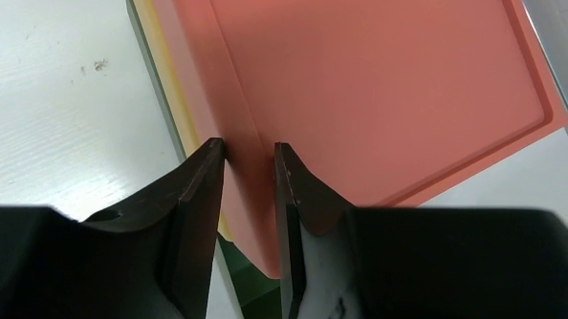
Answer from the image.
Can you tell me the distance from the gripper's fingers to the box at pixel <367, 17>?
83 mm
